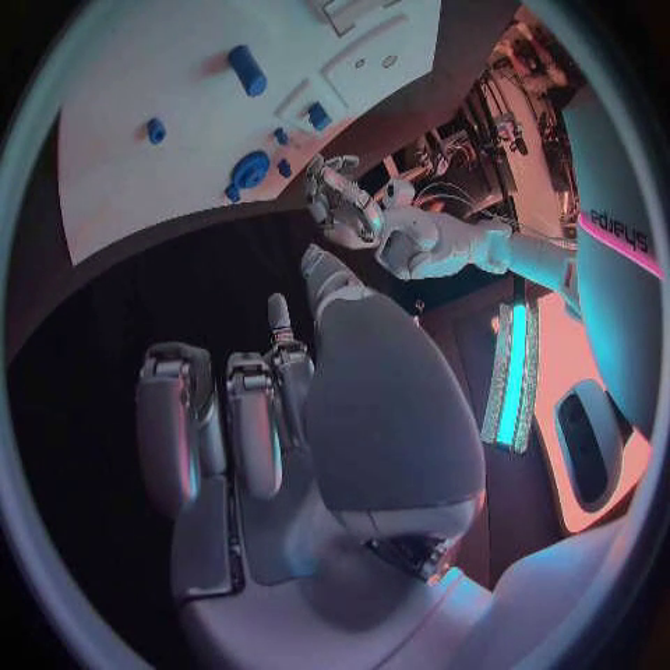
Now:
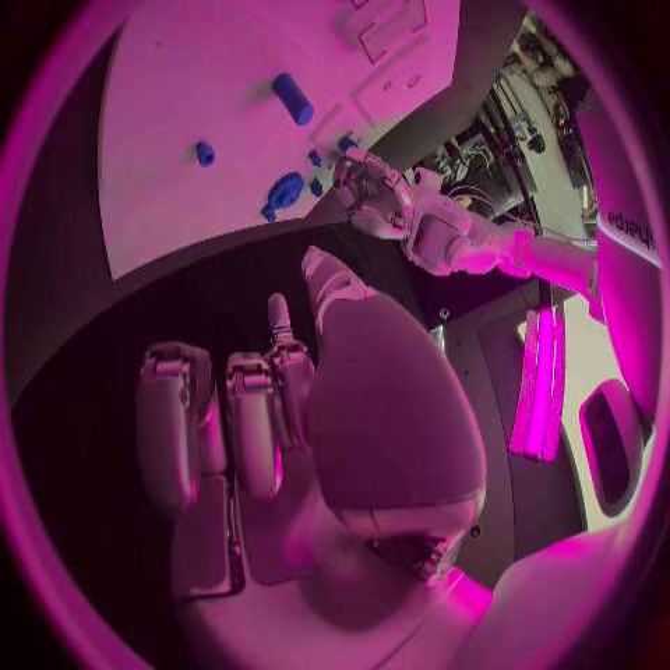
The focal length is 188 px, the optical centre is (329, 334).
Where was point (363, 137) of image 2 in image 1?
[335, 117]
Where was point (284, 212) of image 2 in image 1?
[249, 193]
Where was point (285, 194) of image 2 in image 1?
[249, 174]
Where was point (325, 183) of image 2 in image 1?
[294, 164]
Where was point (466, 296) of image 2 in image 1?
[442, 289]
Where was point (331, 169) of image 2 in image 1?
[300, 150]
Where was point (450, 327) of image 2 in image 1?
[425, 318]
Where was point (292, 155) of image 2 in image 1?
[255, 133]
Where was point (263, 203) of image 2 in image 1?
[226, 183]
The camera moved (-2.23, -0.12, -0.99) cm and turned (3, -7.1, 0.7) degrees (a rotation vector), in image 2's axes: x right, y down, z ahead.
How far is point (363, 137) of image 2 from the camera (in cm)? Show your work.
In image 1: (335, 117)
Lens distortion: too large to triangulate
Estimated depth ≈ 23.9 cm
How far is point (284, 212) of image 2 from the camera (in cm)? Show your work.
In image 1: (249, 193)
Lens distortion: too large to triangulate
Estimated depth ≈ 33.5 cm
